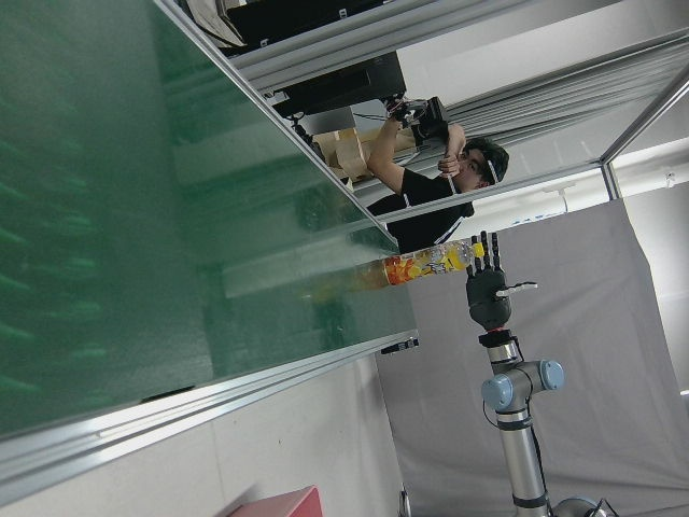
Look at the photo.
As far as I can tell, the spot at (518,484) is 119 cm from the camera.
From the viewpoint of this photo, the spot at (630,137) is 143 cm away.
The depth of the spot at (178,89) is 34 cm.
Relative to the camera, the spot at (446,280) sits at a depth of 175 cm.
In this image, the depth of the spot at (363,425) is roughly 138 cm.
Measured in 3D, the distance from the spot at (630,137) to the spot at (363,425) is 112 cm.
